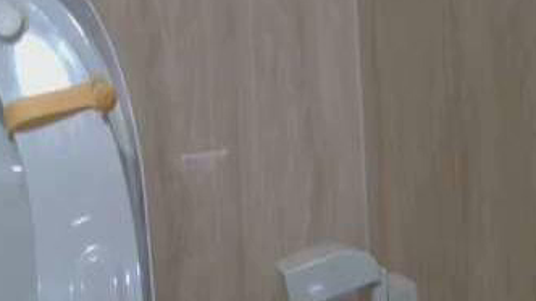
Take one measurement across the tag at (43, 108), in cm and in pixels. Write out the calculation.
Real size ≈ 9.4 cm
Edges: (3, 118), (115, 93)
Size in pixels = sqrt((115 - 3)^2 + (118 - 93)^2) = 115 px
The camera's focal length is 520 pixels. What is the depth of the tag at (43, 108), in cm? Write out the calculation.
Depth = focal length * real size / size in pixels = 520 * 9.4 / 115 = 42.5 cm
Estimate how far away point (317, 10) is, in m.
0.77
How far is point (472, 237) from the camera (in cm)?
51.5
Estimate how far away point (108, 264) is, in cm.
39.2
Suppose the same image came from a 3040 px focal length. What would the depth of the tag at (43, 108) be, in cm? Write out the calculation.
Depth = focal length * real size / size in pixels = 3040 * 9.4 / 115 = 248.5 cm
